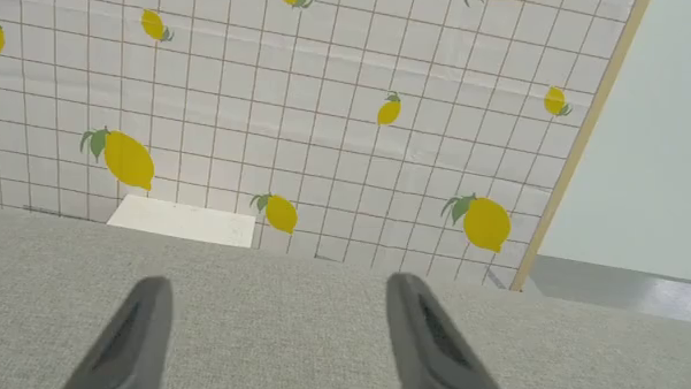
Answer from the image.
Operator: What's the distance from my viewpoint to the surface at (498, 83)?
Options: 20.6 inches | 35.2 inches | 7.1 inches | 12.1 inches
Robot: 35.2 inches
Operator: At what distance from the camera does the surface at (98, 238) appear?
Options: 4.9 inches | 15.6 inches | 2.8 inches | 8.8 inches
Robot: 15.6 inches
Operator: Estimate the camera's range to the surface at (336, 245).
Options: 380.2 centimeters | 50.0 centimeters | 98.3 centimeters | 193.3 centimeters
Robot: 98.3 centimeters
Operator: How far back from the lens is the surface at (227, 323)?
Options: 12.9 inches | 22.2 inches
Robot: 12.9 inches
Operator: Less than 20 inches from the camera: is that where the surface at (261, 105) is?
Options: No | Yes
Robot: No
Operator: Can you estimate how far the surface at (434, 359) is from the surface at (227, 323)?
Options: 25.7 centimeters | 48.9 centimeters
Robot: 25.7 centimeters
